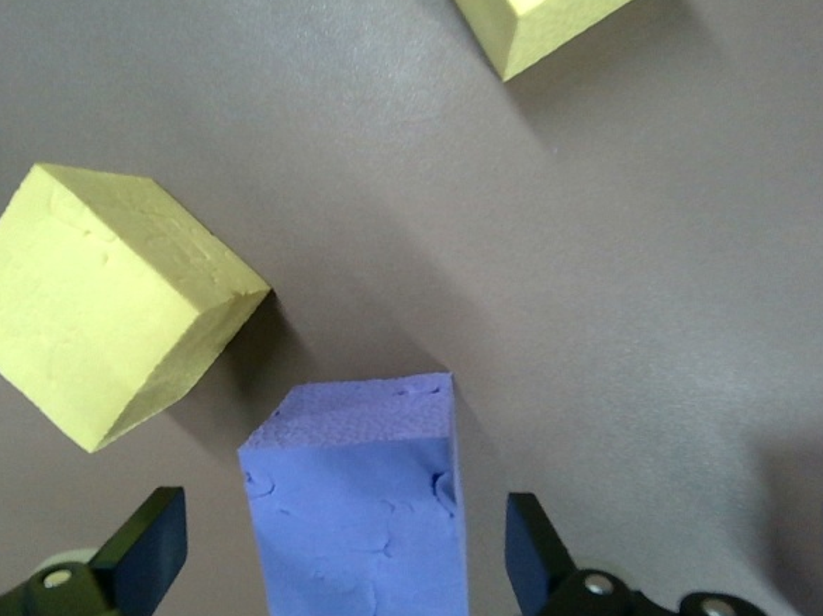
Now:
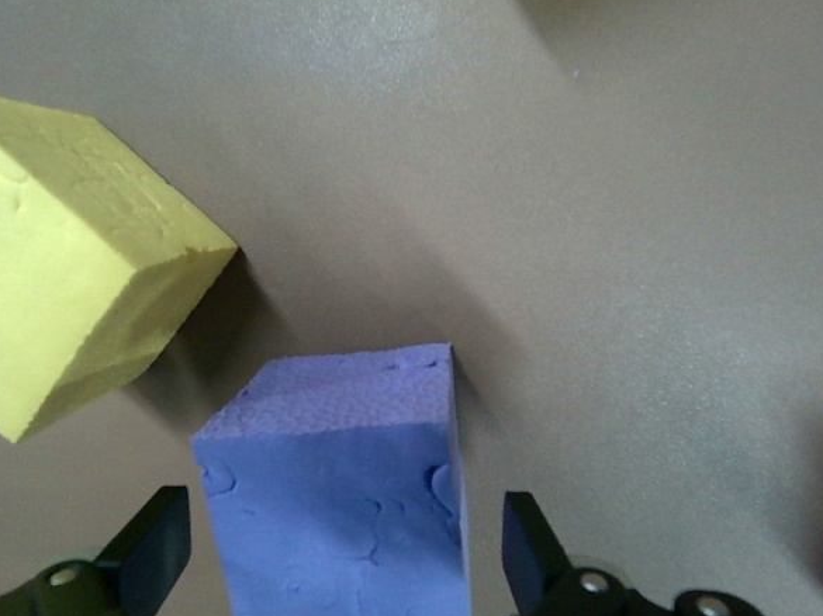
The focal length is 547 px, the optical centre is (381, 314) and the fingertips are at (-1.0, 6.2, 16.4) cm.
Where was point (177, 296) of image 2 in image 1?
[221, 330]
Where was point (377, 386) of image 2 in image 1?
[390, 408]
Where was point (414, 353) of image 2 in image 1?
[420, 381]
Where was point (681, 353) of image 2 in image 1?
[648, 383]
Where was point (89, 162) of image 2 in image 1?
[153, 220]
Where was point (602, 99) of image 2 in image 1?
[578, 171]
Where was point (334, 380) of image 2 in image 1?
[352, 403]
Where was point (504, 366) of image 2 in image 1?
[497, 392]
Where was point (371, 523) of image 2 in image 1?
[386, 521]
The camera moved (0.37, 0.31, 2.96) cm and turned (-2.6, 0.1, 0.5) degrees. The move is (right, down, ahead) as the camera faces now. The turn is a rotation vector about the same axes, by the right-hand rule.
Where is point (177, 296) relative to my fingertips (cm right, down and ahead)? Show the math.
In image 1: (221, 330)
Lens distortion: small
Without the rotation = (221, 330) rotated by (2.6, -0.1, -0.5) degrees = (220, 307)
Parallax in x = 220 - 177 = 43 px
Pixels from centre = 220 - 381 = -161 px
Depth = (focal length * move right - pixels from centre * move ahead) / parallax = (547 * 0.37 - (-161) * 2.96) / 43 = (202.39 - (-476.56)) / 43 = 678.95 / 43 = 15.8 cm
Right of the camera = (x - centre x) * depth / focal length = (177 - 381) * 15.8 / 547 = -5.9 cm
Down from the camera = (y - centre y) * depth / focal length = (296 - 314) * 15.8 / 547 = -0.5 cm
Offset = (right, down, depth) - fingertips = (-5.9, -0.5, 15.8) - (-1.0, 6.2, 16.4) = (-4.9, -6.7, -0.6) cm
Between the fingers? no
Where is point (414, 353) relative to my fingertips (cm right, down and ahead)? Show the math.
In image 1: (420, 381)
Lens distortion: small
Without the rotation = (420, 381) rotated by (2.6, -0.1, -0.5) degrees = (419, 356)
Parallax in x = 419 - 414 = 5 px, too small to triangulate
Estimated depth ~ 16.7 cm
Right of the camera = (x - centre x) * depth / focal length = (414 - 381) * 16.7 / 547 = 1.0 cm
Down from the camera = (y - centre y) * depth / focal length = (353 - 314) * 16.7 / 547 = 1.2 cm
Offset = (right, down, depth) - fingertips = (1.0, 1.2, 16.7) - (-1.0, 6.2, 16.4) = (2.0, -5.0, 0.3) cm
Between the fingers? no
